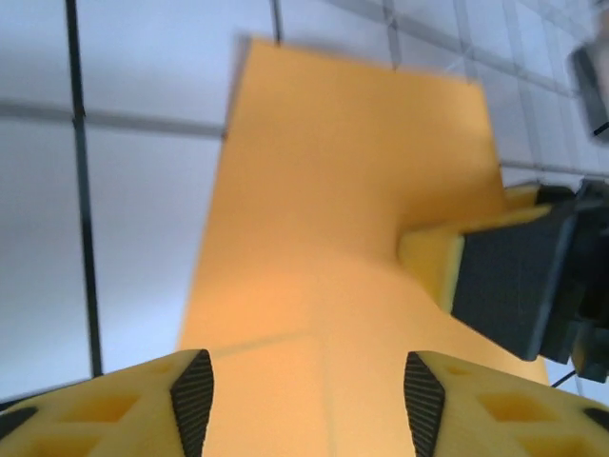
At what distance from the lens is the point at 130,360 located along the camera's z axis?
14.4cm

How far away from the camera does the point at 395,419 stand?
217 mm

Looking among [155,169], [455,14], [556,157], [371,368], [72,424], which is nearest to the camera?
[72,424]

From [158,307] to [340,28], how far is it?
202 millimetres

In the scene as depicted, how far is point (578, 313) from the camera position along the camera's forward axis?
13.9 cm

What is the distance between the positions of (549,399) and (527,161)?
0.364 metres

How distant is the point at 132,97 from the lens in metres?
0.159

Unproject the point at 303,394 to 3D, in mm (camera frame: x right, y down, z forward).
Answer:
(0, 81, 185)

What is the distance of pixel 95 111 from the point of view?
150 millimetres

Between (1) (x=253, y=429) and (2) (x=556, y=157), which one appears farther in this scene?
(2) (x=556, y=157)

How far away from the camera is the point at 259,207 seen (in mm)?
187

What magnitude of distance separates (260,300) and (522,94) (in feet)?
1.204

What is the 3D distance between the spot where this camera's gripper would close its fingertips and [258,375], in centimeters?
8.9

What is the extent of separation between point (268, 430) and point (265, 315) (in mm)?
52

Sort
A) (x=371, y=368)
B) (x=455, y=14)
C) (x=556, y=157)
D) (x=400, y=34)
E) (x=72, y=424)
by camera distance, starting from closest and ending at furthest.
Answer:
(x=72, y=424) → (x=371, y=368) → (x=400, y=34) → (x=455, y=14) → (x=556, y=157)

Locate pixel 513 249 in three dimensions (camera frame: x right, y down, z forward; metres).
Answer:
(0.078, 0.007, 0.139)

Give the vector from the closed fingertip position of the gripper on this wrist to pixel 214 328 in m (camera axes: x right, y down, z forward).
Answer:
(-0.040, 0.009, 0.071)

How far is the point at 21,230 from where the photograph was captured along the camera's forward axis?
13.1 cm

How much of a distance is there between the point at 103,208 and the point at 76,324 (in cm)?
4.4

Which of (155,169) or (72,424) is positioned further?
(155,169)

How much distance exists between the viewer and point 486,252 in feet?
0.474

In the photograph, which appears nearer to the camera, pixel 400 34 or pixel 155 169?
pixel 155 169

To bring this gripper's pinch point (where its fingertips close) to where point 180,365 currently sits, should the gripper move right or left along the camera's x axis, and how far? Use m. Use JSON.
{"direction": "left", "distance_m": 0.028}

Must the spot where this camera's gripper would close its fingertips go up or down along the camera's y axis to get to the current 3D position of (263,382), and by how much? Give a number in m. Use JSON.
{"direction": "down", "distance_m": 0.036}

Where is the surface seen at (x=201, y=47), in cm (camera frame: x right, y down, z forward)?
(-4.9, -8.9, 18.2)

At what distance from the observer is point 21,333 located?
0.414 feet

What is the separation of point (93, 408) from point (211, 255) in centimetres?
10.1
